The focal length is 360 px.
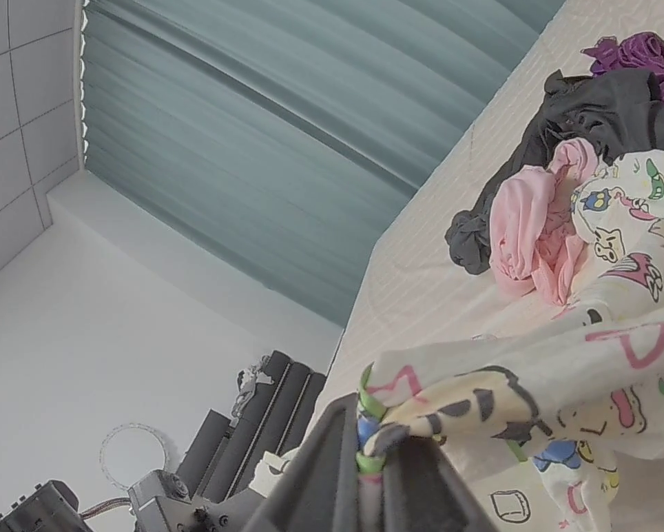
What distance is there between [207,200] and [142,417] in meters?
1.723

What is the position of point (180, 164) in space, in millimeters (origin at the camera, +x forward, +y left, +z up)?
(2452, 1122, 718)

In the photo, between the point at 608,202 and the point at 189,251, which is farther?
the point at 189,251

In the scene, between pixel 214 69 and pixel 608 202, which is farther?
pixel 214 69

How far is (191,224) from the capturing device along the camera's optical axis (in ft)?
9.463

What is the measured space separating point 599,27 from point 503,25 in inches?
32.79

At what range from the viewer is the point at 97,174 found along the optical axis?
290.5cm

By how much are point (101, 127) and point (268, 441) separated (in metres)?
2.716

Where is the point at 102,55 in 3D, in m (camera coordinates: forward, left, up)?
(1.997, 1.656, 1.409)

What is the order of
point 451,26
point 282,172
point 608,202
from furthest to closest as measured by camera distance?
1. point 282,172
2. point 451,26
3. point 608,202

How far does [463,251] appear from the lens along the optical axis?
635 millimetres

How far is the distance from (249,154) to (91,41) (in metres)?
1.476

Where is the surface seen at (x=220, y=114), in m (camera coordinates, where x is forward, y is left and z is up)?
(2.032, 0.706, 0.917)

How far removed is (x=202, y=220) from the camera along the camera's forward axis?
279.9 centimetres

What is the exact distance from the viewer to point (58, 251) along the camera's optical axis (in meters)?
2.821

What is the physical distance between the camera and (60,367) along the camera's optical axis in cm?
239.3

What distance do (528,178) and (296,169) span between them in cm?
180.0

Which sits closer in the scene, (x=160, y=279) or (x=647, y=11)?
(x=647, y=11)

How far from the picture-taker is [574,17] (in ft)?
2.326

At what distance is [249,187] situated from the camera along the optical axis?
2384mm

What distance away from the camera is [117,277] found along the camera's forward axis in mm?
2942

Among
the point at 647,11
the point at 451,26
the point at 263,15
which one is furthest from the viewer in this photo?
the point at 263,15

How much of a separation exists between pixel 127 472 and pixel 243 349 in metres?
1.322
